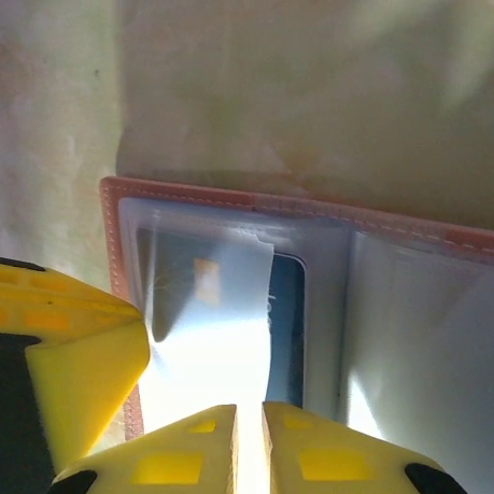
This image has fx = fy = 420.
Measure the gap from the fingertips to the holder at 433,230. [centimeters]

Around 5.6 centimeters to the holder at 433,230.

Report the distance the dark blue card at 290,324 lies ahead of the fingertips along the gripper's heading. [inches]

0.6 inches forward.

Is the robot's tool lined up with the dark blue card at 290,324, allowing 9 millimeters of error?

No.

